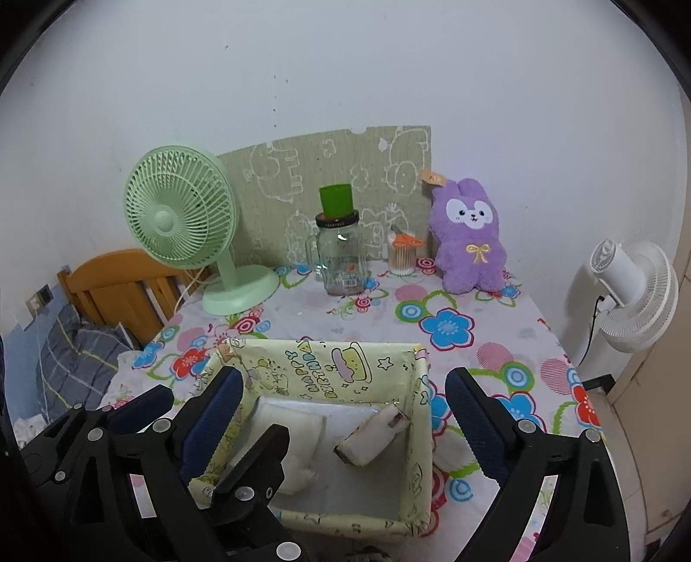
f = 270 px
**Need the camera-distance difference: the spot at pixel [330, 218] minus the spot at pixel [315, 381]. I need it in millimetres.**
Approx. 154 mm.

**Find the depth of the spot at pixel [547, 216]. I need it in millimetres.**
Approx. 467 mm.

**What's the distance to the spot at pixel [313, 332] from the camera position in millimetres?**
Approx. 400 mm.

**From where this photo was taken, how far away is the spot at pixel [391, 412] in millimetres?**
Approx. 183 mm.

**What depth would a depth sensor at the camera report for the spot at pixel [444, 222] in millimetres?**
Approx. 432 mm.

